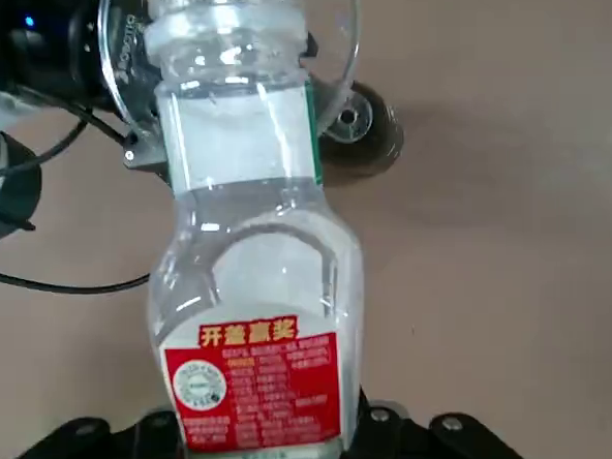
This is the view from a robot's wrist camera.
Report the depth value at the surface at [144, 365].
0.662 metres
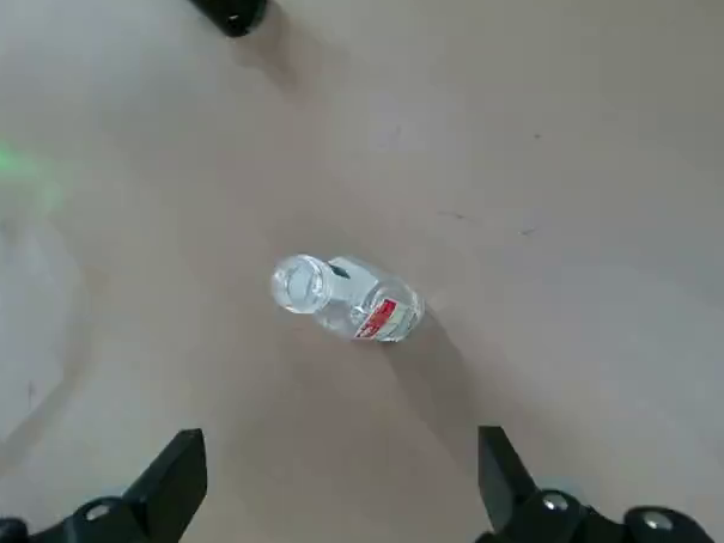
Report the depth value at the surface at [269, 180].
0.601 metres
